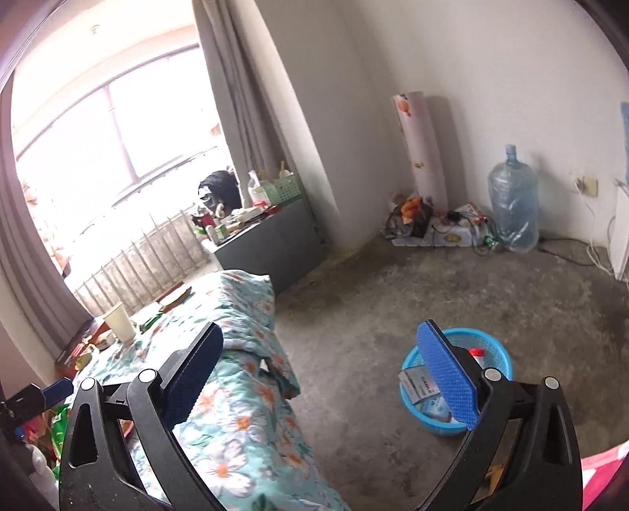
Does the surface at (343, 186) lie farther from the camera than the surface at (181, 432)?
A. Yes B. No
A
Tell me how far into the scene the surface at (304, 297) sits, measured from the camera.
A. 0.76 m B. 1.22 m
B
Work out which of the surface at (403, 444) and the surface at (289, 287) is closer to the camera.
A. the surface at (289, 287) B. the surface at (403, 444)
B
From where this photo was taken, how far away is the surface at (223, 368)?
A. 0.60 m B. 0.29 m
B
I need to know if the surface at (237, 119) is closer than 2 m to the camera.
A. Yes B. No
A
